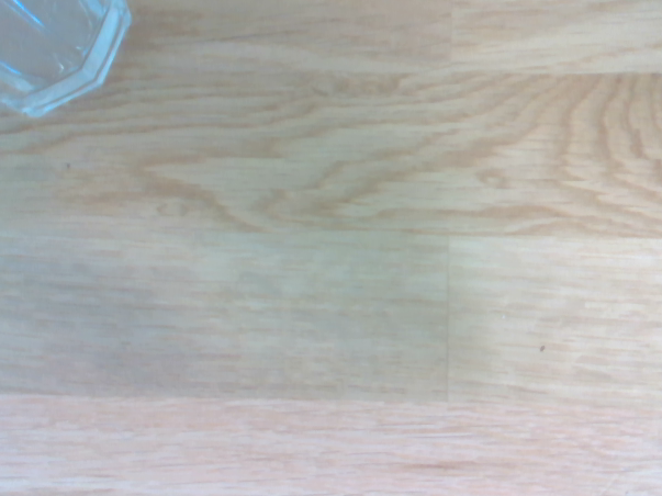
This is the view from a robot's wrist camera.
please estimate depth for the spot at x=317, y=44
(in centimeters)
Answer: Looks like 20.9 centimeters.
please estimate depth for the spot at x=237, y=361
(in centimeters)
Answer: Looks like 20.4 centimeters.
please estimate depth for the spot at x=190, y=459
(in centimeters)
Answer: Looks like 20.3 centimeters.
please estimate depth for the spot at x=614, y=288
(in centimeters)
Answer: Looks like 20.2 centimeters.
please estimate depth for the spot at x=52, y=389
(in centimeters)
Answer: Looks like 20.5 centimeters.
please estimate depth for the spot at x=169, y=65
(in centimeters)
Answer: Looks like 21.0 centimeters.
